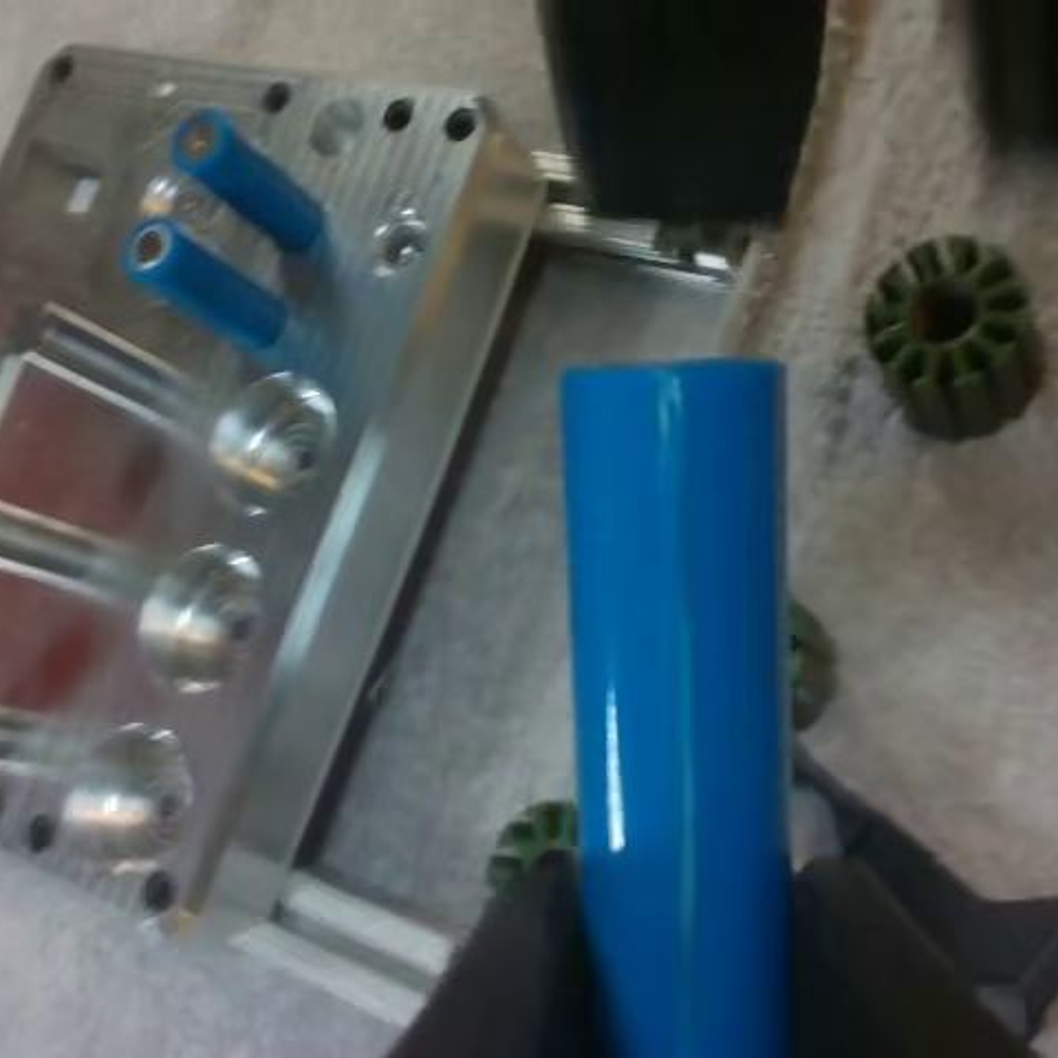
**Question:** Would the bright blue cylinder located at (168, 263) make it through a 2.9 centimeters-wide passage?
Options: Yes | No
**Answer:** Yes

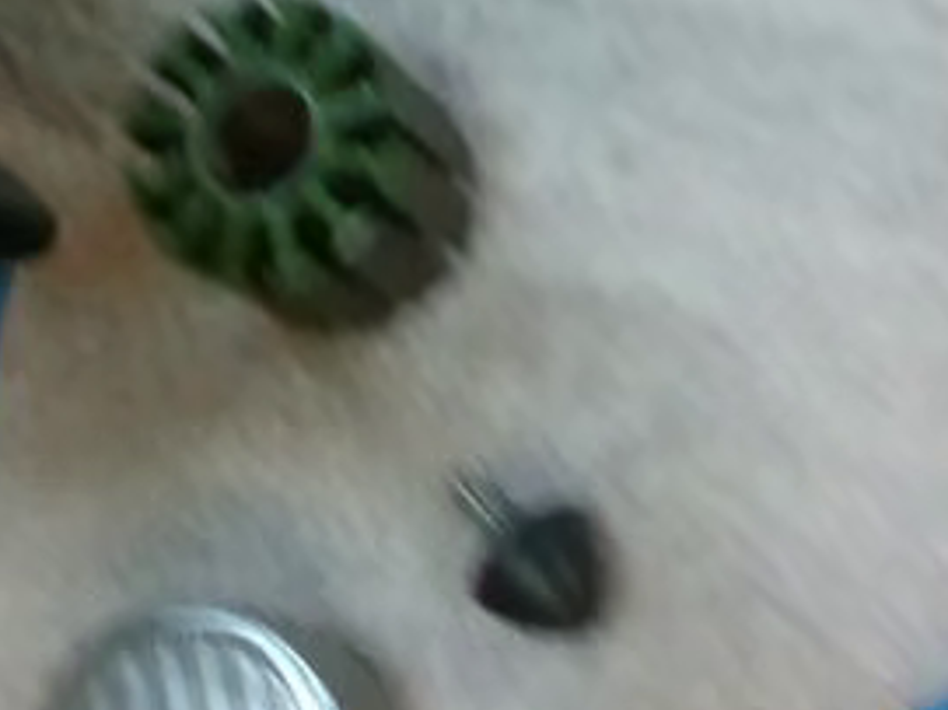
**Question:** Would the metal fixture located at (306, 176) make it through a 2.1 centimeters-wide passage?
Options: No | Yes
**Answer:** No

